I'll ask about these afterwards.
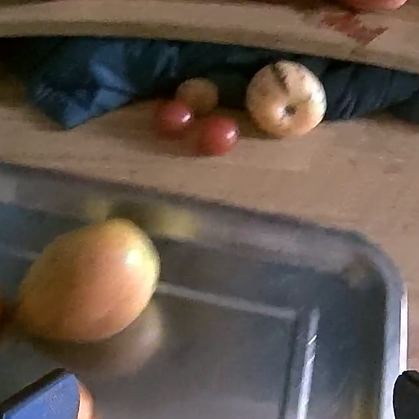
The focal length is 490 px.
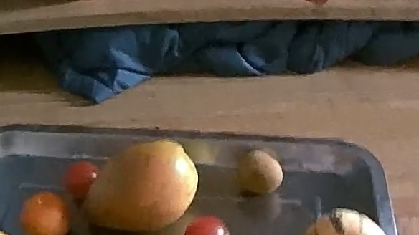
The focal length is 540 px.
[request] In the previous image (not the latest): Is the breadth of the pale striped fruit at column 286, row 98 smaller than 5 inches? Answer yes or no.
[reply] yes
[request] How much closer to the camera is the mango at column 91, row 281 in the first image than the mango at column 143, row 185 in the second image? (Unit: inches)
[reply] 4.2 inches
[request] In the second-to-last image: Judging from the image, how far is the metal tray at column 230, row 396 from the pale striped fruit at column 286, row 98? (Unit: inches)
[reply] ~7.3 inches
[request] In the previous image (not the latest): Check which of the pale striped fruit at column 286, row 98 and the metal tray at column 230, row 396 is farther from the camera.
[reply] the pale striped fruit
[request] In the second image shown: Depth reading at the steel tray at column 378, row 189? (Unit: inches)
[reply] ~13.6 inches
